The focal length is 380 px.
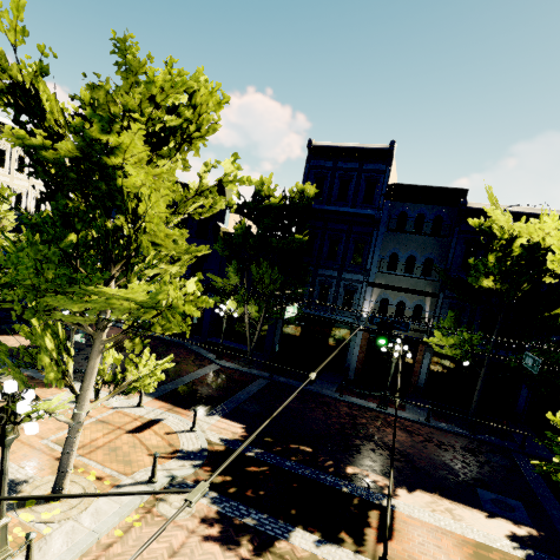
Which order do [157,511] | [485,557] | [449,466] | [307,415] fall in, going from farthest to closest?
[307,415] → [449,466] → [485,557] → [157,511]

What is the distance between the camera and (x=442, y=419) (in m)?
19.7

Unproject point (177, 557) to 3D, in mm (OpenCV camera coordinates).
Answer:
(-2281, 6167, 7811)

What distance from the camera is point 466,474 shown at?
568 inches

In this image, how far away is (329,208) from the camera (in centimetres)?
2461

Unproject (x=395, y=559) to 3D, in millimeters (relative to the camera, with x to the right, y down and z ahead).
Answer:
(2857, 6965, 9167)

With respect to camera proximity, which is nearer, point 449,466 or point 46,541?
point 46,541

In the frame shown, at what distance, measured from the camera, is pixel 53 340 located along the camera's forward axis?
819 cm

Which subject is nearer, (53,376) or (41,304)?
(41,304)

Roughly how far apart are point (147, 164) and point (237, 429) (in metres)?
10.9

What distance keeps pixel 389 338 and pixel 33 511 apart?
40.3 feet

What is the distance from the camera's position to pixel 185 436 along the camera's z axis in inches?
511

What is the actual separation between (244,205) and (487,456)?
54.6ft

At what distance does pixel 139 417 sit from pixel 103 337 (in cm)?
677

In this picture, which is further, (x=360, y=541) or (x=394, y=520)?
(x=394, y=520)

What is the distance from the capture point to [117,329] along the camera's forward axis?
2612 centimetres

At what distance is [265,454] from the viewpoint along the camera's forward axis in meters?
12.9

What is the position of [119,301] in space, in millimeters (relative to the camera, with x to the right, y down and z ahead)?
(-3042, 410, 6899)

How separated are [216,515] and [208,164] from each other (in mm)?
8716

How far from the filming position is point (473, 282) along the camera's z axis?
58.8 ft

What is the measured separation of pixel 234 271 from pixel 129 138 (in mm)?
15197

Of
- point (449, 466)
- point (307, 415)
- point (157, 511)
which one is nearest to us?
point (157, 511)

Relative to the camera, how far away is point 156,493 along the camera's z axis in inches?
98.4
